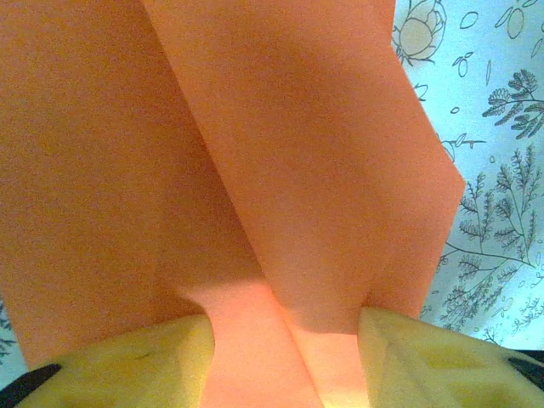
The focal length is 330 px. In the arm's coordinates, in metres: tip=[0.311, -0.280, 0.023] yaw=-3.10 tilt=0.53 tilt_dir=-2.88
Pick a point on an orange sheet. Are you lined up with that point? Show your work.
Orange sheet: pixel (123, 235)
Where the gripper would land: (273, 316)
Offset right in the picture ~ -0.036 m
Offset up in the picture ~ 0.034 m
Picture right, in the arm's axes = (cos(yaw), sin(yaw)) = (cos(-3.10), sin(-3.10)) = (-0.999, -0.042)
Picture up, in the arm's axes = (-sin(yaw), cos(yaw)) = (0.042, -0.999)
Move = offset right * picture right + offset up * picture up = -0.036 * (-0.999, -0.042) + 0.034 * (0.042, -0.999) = (0.037, -0.032) m
Target = tip + move = (0.311, -0.280) + (0.037, -0.032) = (0.348, -0.312) m
Length of the move = sqrt(0.037**2 + (-0.032)**2) = 0.049 m
Lined up (within 0.02 m)? 0.049 >= 0.02, so no
